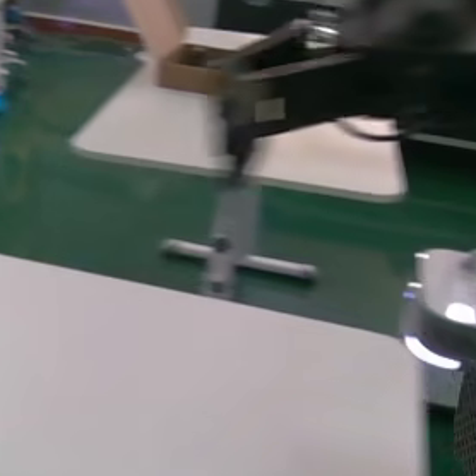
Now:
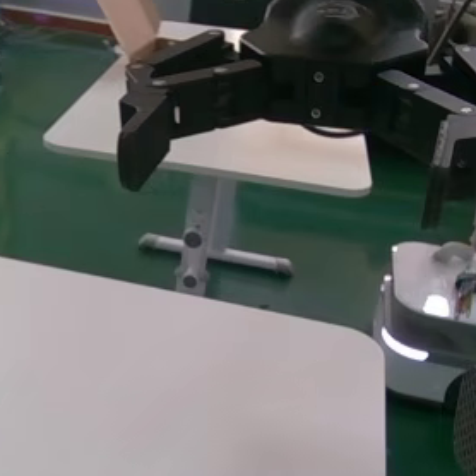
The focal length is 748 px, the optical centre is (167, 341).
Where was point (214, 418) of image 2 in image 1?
[248, 425]
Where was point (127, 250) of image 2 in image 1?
[150, 256]
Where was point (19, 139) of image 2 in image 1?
[42, 145]
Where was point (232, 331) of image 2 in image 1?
[263, 337]
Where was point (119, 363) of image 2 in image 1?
[150, 368]
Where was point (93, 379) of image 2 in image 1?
[125, 384]
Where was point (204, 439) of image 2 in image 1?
[238, 445]
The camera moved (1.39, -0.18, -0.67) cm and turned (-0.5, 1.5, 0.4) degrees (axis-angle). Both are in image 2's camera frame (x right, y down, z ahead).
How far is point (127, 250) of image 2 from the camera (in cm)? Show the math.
Same point in image 1: (150, 256)
Lens distortion: small
Corrected for the turn = (150, 256) rotated by (0.5, -1.5, -0.4) degrees = (130, 249)
Disparity in x = 130 - 127 = 3 px, too small to triangulate
Depth by eye ~ 259.5 cm
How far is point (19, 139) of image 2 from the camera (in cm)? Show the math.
Same point in image 1: (42, 145)
Lens distortion: small
Corrected for the turn = (42, 145) rotated by (0.5, -1.5, -0.4) degrees = (20, 138)
Disparity in x = 20 - 19 = 1 px, too small to triangulate
Depth by eye ~ 343.0 cm
